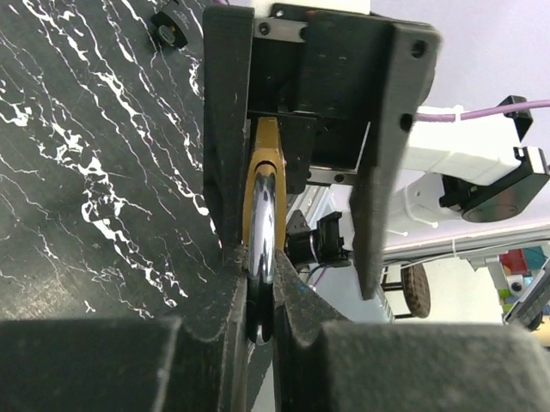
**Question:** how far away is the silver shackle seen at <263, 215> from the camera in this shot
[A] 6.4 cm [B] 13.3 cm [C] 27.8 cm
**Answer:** B

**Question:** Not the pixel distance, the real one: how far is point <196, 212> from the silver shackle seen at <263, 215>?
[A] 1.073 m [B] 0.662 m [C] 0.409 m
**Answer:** C

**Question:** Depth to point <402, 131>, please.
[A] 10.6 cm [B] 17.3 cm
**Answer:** B

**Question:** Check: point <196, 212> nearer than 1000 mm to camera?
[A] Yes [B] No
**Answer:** A

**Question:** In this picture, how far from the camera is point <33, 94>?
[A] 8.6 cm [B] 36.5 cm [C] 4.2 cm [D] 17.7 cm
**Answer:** B

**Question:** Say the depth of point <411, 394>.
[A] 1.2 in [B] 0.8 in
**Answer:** A

